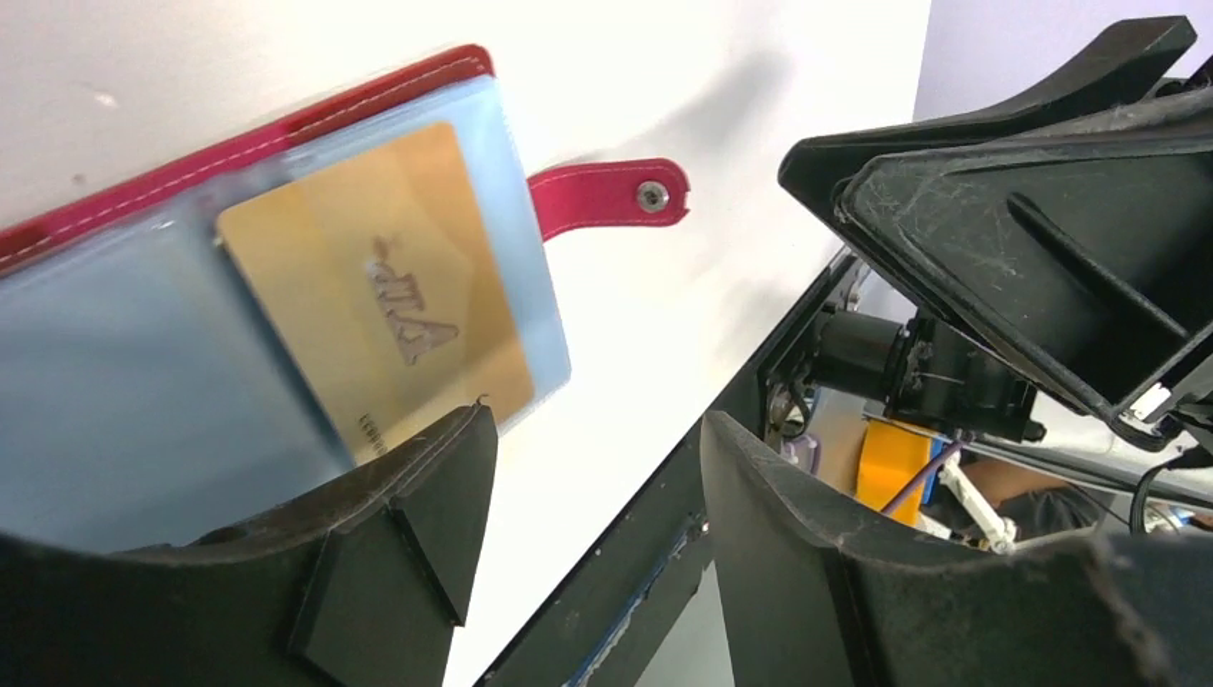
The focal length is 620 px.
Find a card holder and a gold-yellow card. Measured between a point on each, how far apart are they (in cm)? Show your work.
Card holder: pixel (170, 425), depth ≈ 11.8 cm
Gold-yellow card: pixel (359, 249), depth ≈ 13.7 cm
Gap in the image plane ≈ 4.7 cm
Depth gap = 13.7 - 11.8 = 1.9 cm
Straight-line distance = sqrt(gap in the image plane^2 + depth gap^2) = sqrt(4.7^2 + 1.9^2) = 5.1 cm
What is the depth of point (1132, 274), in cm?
14.1
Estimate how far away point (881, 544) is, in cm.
6.9
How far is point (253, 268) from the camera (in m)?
0.121
